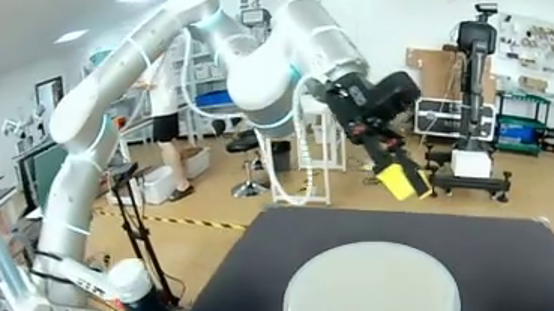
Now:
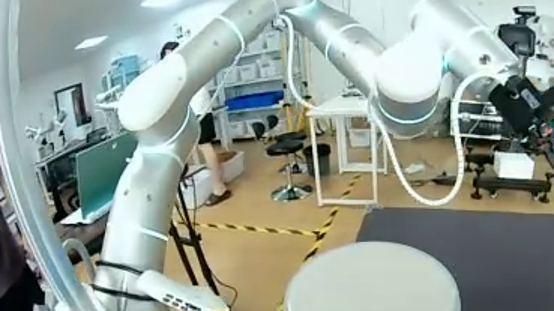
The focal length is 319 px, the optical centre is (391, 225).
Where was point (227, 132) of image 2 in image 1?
[196, 128]
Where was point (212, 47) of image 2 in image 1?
[119, 67]
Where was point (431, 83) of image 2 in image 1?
[273, 88]
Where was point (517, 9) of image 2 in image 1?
[478, 6]
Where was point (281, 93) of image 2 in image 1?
hidden
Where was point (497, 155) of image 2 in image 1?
[454, 153]
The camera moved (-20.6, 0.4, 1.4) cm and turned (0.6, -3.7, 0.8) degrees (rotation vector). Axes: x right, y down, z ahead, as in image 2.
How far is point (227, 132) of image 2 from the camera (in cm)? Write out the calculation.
Match in image 1: (196, 128)
Lens distortion: too large to triangulate
Depth: about 381.5 cm
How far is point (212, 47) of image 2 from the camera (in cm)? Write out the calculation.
Match in image 1: (119, 67)
Lens distortion: too large to triangulate
Depth: about 41.6 cm
